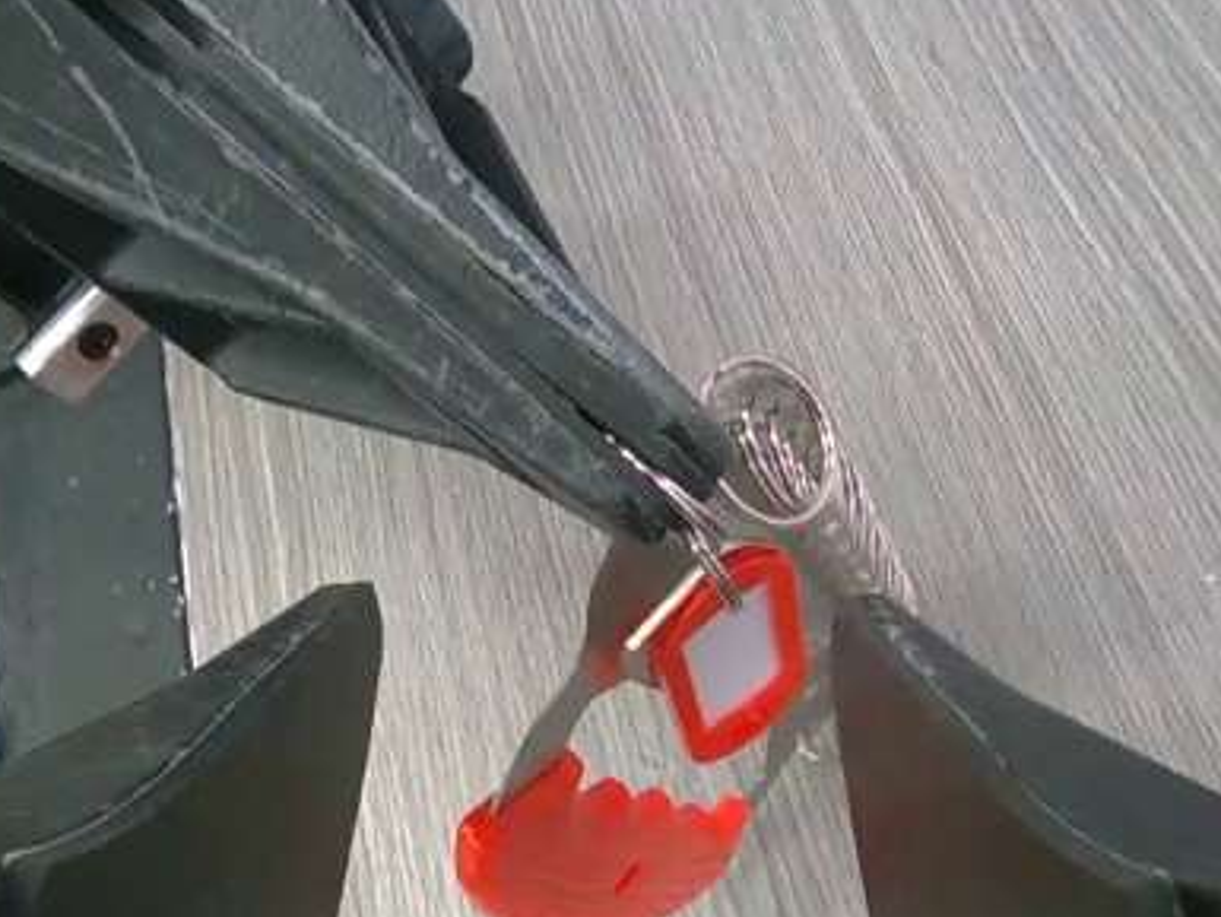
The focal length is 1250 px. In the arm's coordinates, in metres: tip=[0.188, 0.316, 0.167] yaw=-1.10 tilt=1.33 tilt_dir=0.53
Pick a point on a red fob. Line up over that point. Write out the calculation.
Red fob: at (600, 864)
Going straight down, the gripper lands at: (596, 621)
Offset right in the picture ~ -0.013 m
Offset up in the picture ~ -0.020 m
Picture right, in the arm's axes = (cos(yaw), sin(yaw)) = (cos(-1.10), sin(-1.10)) = (0.454, -0.891)
Picture up, in the arm's axes = (-sin(yaw), cos(yaw)) = (0.891, 0.454)
Move = offset right * picture right + offset up * picture up = -0.013 * (0.454, -0.891) + (-0.020) * (0.891, 0.454) = (-0.024, 0.003) m
Goal = tip + move = (0.188, 0.316) + (-0.024, 0.003) = (0.164, 0.319) m
Length of the move = sqrt((-0.024)**2 + 0.003**2) = 0.024 m
Lined up before moving (within 0.02 m)? 0.024 >= 0.02, so no
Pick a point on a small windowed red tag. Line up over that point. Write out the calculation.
Small windowed red tag: at (727, 658)
Going straight down, the gripper lands at: (596, 621)
Offset right in the picture ~ 0.016 m
Offset up in the picture ~ -0.005 m
Picture right, in the arm's axes = (cos(yaw), sin(yaw)) = (cos(-1.10), sin(-1.10)) = (0.454, -0.891)
Picture up, in the arm's axes = (-sin(yaw), cos(yaw)) = (0.891, 0.454)
Move = offset right * picture right + offset up * picture up = 0.016 * (0.454, -0.891) + (-0.005) * (0.891, 0.454) = (0.003, -0.017) m
Goal = tip + move = (0.188, 0.316) + (0.003, -0.017) = (0.191, 0.299) m
Length of the move = sqrt(0.003**2 + (-0.017)**2) = 0.017 m
Lined up before moving (within 0.02 m)? 0.017 < 0.02, so yes
